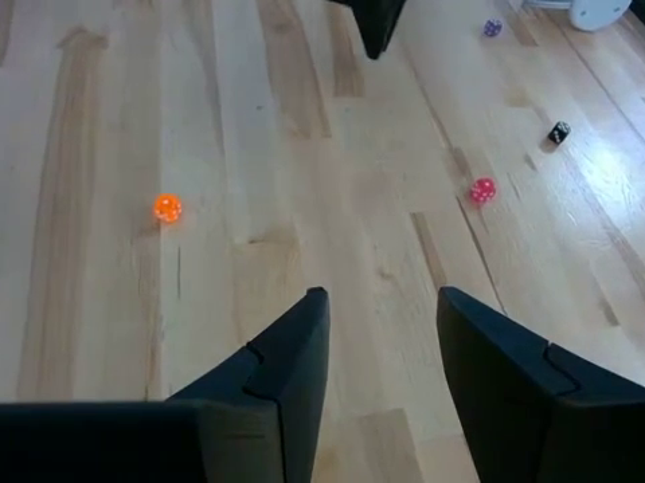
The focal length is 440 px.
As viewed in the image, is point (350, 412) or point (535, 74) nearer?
point (350, 412)

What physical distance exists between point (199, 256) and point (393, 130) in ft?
0.640

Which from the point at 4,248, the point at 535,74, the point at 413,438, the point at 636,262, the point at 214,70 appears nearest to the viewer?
the point at 413,438

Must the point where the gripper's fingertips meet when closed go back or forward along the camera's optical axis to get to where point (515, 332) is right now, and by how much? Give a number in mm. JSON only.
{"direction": "back", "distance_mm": 30}

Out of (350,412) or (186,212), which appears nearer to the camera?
(350,412)

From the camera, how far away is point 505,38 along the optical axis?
1.556ft

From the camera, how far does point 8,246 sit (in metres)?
0.283

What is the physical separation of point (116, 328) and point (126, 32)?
0.921 ft

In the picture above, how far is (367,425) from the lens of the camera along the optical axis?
249 millimetres

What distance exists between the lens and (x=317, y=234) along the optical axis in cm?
31.3

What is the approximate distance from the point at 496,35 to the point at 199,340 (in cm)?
44.6

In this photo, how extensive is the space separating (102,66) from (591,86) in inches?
18.81

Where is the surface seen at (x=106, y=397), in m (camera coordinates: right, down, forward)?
(-0.116, 0.084, 0.244)

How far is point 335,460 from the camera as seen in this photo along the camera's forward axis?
238 mm

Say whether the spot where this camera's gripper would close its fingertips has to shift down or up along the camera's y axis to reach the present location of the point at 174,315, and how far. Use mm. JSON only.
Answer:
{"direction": "down", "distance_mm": 27}

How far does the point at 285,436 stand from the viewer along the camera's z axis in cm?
6.4

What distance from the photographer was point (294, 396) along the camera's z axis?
0.069 metres

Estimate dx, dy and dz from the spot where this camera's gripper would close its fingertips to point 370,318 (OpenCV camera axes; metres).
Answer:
(0.013, 0.032, 0.175)

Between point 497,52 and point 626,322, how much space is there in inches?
12.06

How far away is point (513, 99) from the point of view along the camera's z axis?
0.419m

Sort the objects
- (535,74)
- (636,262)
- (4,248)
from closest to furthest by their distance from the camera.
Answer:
1. (4,248)
2. (636,262)
3. (535,74)

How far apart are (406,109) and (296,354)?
14.13 inches

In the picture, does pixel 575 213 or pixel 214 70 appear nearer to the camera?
pixel 575 213

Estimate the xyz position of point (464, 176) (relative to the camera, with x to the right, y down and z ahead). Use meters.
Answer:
(0.118, -0.054, 0.358)

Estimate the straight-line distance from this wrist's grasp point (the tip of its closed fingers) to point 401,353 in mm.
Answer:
176

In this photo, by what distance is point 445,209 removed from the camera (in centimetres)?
33.7

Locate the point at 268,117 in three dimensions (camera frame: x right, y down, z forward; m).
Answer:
(-0.044, -0.103, 0.366)
